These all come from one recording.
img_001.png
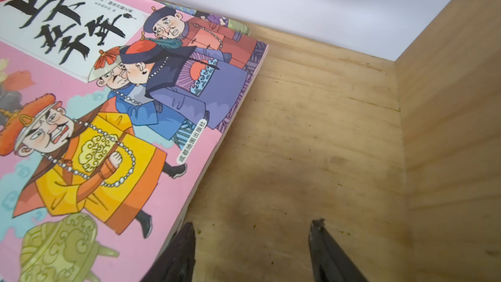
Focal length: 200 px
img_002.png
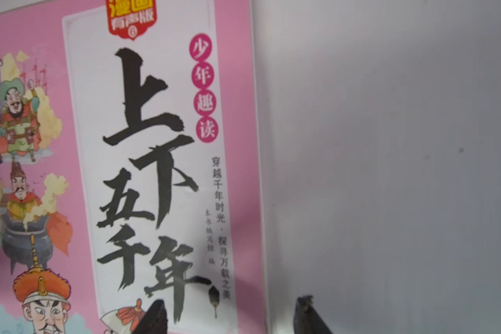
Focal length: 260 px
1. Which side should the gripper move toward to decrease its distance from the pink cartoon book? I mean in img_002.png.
left
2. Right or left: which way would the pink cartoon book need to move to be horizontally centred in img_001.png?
right
